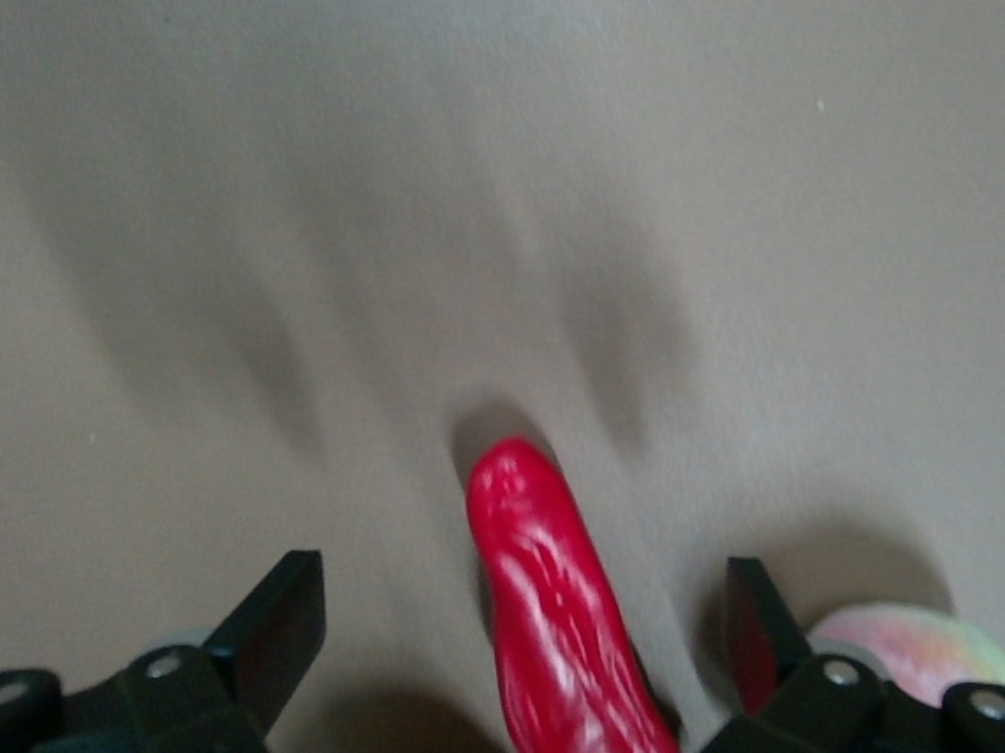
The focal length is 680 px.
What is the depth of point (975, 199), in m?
0.185
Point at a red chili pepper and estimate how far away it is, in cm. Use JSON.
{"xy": [572, 687], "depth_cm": 17.9}
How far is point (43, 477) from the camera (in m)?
0.195
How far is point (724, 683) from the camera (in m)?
0.212
